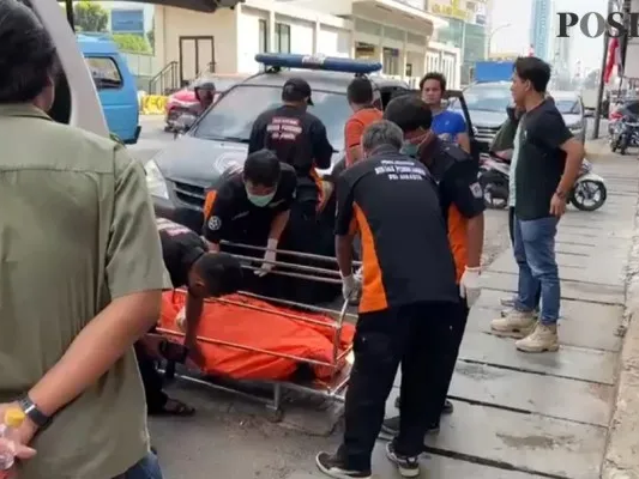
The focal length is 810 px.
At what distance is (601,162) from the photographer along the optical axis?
56.3 feet

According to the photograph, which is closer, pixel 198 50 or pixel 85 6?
pixel 198 50

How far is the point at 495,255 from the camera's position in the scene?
311 inches

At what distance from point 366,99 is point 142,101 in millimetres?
23506

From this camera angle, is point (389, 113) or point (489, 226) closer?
point (389, 113)

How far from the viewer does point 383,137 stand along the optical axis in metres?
3.31

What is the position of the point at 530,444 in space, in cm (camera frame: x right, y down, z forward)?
(99, 97, 380)

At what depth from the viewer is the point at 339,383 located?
3.82 meters

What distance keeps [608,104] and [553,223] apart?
3077cm

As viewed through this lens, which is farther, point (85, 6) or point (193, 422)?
point (85, 6)

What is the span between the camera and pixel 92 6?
143 ft

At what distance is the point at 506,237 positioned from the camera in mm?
8902

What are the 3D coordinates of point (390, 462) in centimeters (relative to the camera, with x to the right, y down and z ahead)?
(31, 99, 356)

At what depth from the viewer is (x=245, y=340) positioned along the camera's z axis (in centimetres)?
386

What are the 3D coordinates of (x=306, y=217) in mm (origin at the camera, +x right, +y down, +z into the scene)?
(-88, -147, 5335)

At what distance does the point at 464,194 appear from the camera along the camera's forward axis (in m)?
3.61

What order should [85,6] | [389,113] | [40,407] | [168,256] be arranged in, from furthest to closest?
1. [85,6]
2. [389,113]
3. [168,256]
4. [40,407]

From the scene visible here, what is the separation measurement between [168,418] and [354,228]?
54.7 inches

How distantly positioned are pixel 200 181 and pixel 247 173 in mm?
1500

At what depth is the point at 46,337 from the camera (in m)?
1.51

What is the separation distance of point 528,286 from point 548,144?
1054mm

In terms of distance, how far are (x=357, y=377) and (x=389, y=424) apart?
728 millimetres

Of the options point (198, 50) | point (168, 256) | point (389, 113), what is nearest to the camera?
point (168, 256)
